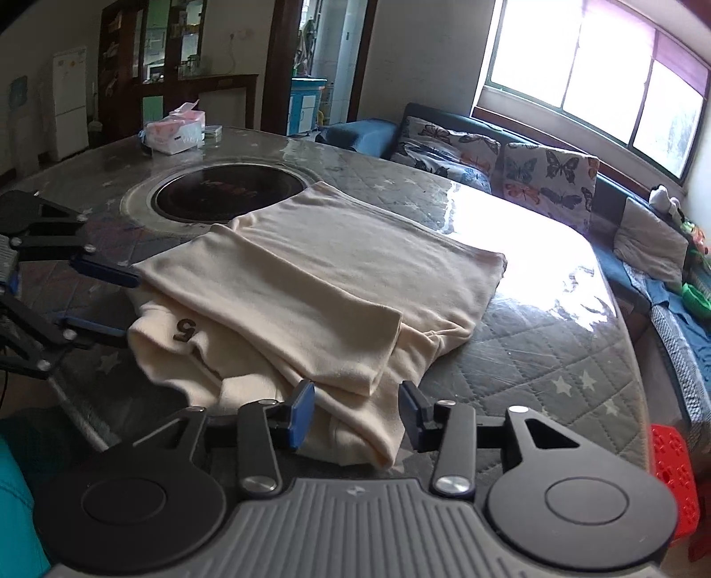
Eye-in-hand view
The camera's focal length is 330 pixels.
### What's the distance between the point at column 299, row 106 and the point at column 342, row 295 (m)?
The distance is about 3.424 m.

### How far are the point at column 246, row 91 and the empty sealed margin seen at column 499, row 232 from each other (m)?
I can't see the empty sealed margin here.

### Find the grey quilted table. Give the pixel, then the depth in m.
column 547, row 356, 0.264 m

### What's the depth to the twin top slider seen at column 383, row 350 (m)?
I don't see any twin top slider in this image.

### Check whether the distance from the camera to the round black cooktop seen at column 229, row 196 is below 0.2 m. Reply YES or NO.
NO

